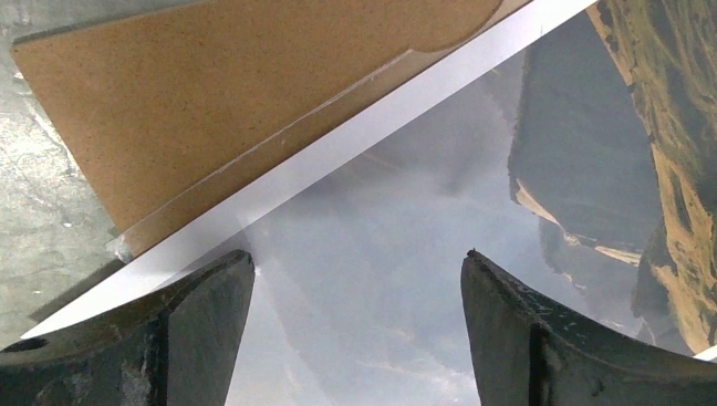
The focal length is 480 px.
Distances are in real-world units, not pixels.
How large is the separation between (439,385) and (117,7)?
21.3 cm

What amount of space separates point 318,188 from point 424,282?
0.07m

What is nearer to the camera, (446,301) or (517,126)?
(517,126)

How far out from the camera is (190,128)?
12.6 centimetres

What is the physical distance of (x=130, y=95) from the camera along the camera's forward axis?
0.382 ft

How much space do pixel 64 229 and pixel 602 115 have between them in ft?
0.58

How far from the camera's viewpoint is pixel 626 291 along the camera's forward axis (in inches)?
9.76

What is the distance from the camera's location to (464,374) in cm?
24.3

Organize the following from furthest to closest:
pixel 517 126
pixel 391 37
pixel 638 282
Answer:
1. pixel 638 282
2. pixel 517 126
3. pixel 391 37

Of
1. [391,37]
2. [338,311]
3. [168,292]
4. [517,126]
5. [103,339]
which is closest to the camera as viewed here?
[103,339]

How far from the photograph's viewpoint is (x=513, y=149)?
166mm

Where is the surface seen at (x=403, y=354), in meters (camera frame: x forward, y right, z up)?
(0.215, 0.020, -0.068)

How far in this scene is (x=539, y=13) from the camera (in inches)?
5.49

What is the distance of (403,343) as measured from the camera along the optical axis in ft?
0.69

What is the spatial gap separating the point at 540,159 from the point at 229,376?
0.418ft

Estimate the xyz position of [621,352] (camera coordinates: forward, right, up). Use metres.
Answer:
(0.072, 0.040, -0.023)

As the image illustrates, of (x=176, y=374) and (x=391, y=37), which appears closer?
(x=176, y=374)

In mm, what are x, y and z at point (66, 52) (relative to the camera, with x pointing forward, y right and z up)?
(107, -65, 34)

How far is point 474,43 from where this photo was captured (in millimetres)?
139

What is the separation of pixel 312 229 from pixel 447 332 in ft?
0.31

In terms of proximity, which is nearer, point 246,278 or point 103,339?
point 103,339

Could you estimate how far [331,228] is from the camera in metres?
0.16

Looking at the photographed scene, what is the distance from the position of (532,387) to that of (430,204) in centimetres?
9.2
